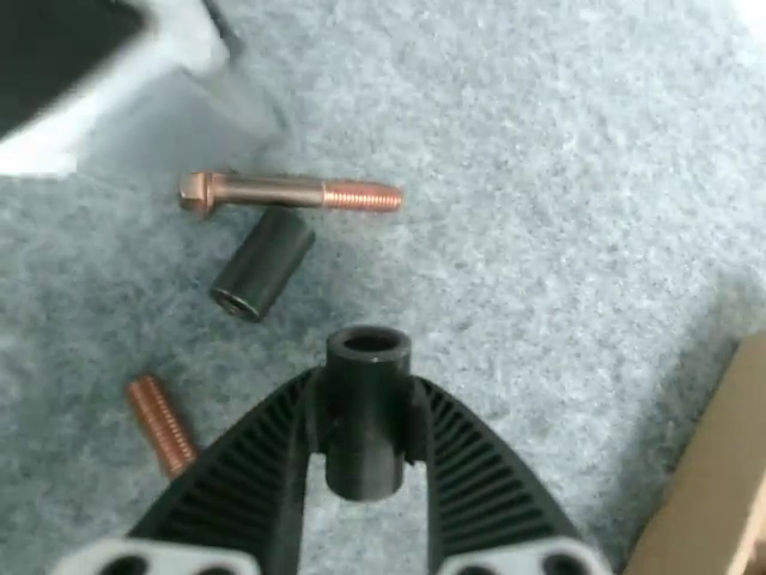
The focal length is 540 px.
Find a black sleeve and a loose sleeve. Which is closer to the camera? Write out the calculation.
Black sleeve: at (365, 449), depth ≈ 11.8 cm
Loose sleeve: at (265, 267), depth ≈ 16.2 cm
Depths: 11.8 < 16.2
Answer: black sleeve
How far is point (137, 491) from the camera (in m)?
0.144
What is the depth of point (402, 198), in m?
0.201
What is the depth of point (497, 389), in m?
0.190
